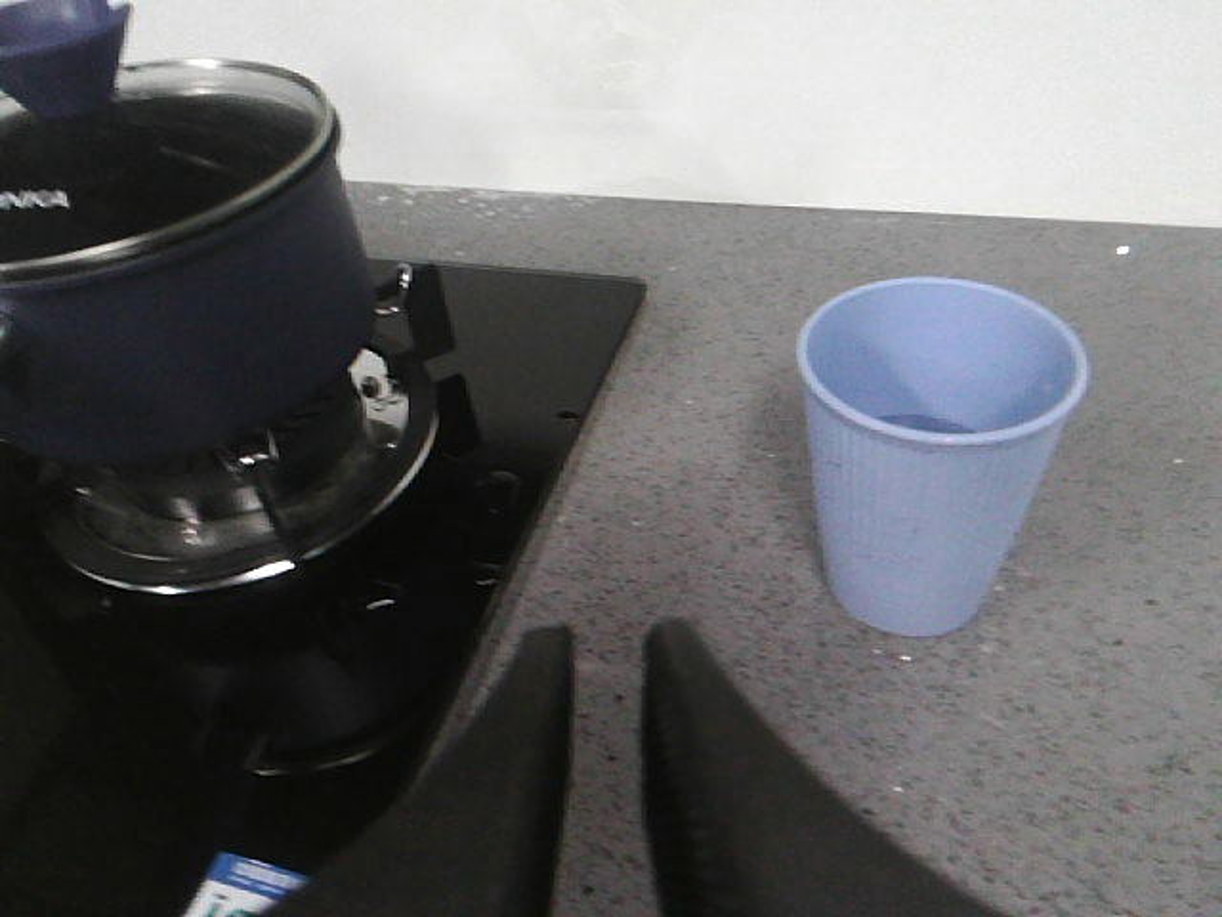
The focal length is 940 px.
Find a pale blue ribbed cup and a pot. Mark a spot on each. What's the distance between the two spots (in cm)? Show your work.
Pale blue ribbed cup: at (948, 383), depth ≈ 32.3 cm
Pot: at (188, 287), depth ≈ 30.4 cm
Gap across the image ≈ 25.3 cm
Depth gap = 32.3 − 30.4 = 1.9 cm
Distance = √(gap across the image² + depth gap²) = √(25.3² + 1.9²) = 25.4 cm
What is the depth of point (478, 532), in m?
0.385
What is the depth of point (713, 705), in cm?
9.1
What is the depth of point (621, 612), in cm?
35.7
